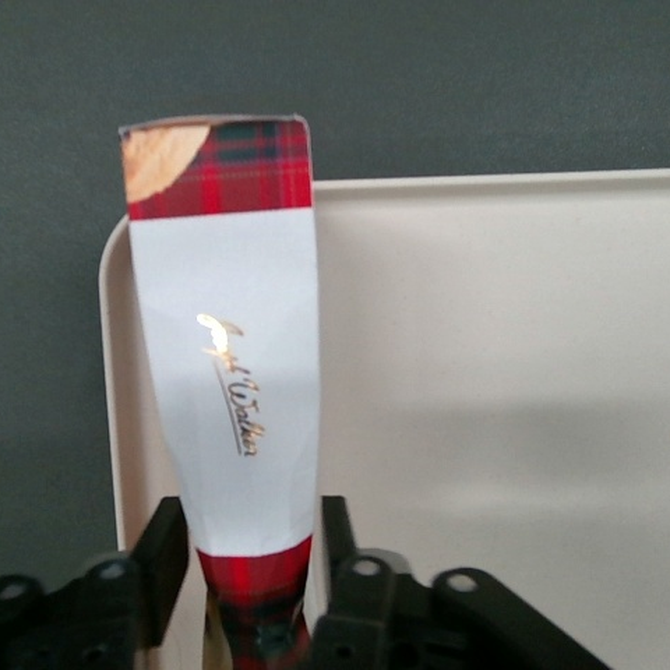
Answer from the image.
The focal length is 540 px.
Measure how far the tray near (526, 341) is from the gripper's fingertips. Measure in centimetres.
12.2 cm.
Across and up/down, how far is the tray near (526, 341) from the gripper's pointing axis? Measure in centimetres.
10.3 cm to the right, 4.5 cm up.
